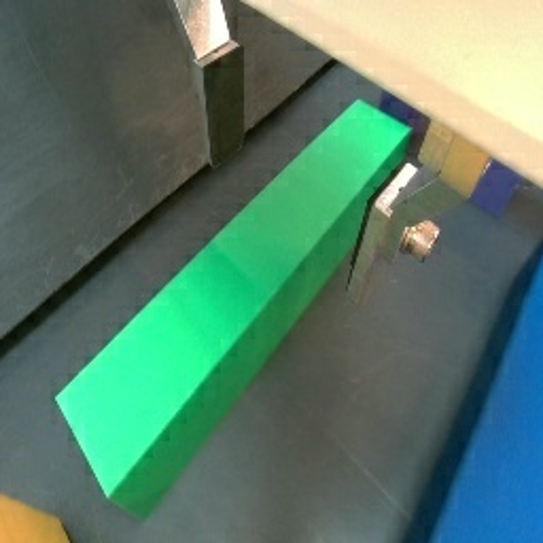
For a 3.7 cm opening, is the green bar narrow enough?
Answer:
no
